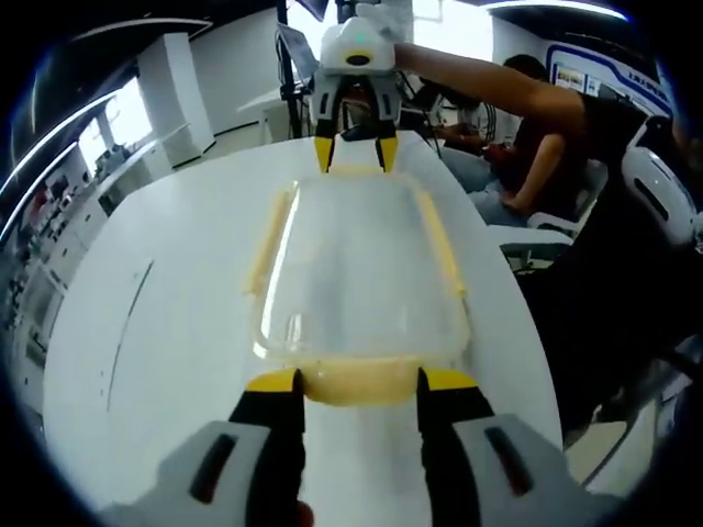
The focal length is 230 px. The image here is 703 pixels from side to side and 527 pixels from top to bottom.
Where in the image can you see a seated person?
(538, 120)

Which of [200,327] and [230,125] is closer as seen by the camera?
[200,327]

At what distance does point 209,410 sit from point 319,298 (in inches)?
6.68

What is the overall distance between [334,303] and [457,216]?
0.766 feet

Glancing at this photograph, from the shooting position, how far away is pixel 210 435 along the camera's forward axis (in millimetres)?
47

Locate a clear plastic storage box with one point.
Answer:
[357,269]

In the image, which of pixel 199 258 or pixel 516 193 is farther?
pixel 516 193

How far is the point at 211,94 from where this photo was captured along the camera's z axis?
3.018m

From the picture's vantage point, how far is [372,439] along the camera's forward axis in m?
0.151

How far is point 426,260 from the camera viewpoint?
0.730 ft

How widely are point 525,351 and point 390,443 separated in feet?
0.530

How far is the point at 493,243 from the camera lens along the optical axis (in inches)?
10.99

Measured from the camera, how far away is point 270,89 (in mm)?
3319

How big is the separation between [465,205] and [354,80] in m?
0.248

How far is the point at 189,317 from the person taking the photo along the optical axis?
23.6 centimetres

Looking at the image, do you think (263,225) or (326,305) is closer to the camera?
(326,305)

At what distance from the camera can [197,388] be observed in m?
0.178

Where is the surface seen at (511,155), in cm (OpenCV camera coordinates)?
(72.6, -50.2, 81.8)

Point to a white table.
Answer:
(143, 329)

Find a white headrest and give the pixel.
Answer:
[659, 187]

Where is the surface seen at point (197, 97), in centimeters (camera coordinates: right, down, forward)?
(-278.5, -290.4, 253.3)
